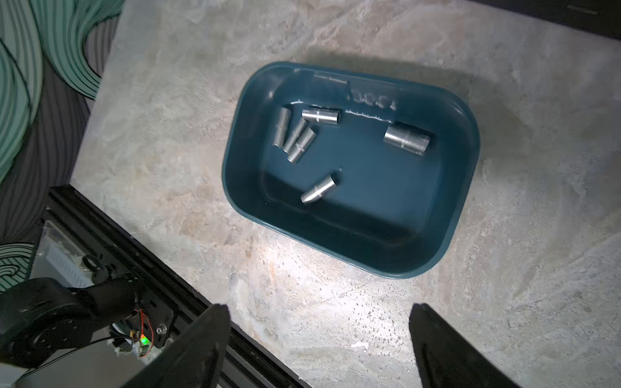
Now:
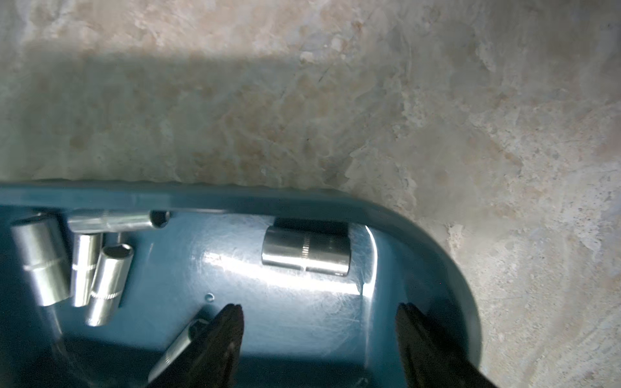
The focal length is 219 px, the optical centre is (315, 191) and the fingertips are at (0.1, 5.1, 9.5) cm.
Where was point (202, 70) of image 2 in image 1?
[376, 64]
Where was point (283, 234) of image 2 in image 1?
[398, 126]
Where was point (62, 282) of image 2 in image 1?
[283, 140]
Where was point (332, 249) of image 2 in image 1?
[420, 138]
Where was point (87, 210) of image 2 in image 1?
[313, 106]
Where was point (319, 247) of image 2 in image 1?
[414, 135]
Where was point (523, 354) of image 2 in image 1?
[525, 259]
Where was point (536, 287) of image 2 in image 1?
[538, 211]
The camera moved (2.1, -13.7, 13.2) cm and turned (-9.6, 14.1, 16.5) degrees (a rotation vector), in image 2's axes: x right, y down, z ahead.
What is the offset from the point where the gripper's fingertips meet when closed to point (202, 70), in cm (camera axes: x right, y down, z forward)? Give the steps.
In image 1: (376, 64)
Lens distortion: small, but non-square pixels can throw off triangulation
Depth by eye ≈ 11.0 cm
Right of the camera ≈ -5.7 cm
Down from the camera ≈ -5.7 cm
Offset = (right, down, depth) − fingertips = (-5.7, -5.7, 11.0) − (0.1, 5.1, 9.5) = (-5.8, -10.8, 1.5) cm
Between the fingers? no
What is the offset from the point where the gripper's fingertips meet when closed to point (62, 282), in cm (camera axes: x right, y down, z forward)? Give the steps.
In image 1: (283, 140)
Lens distortion: small
With the camera's turn undone = (283, 140) rotated by (9.6, -14.1, -16.5) degrees = (201, 115)
Shift in y = 115 − 282 = -167 px
Pixels from centre = 115 − 191 = -76 px
Depth = (focal length × move down − pixels from centre × move ahead) ÷ shift = (219 × (-13.7) − (-76) × 13.2) ÷ (-167) = (-3000.3 − (-1003.2)) ÷ (-167) = -1997.1 ÷ (-167) = 12.0 cm
Right of the camera ≈ -13.9 cm
Down from the camera ≈ 4.7 cm
Offset = (right, down, depth) − fingertips = (-13.9, 4.7, 12.0) − (0.1, 5.1, 9.5) = (-14.0, -0.4, 2.5) cm
Between the fingers? no
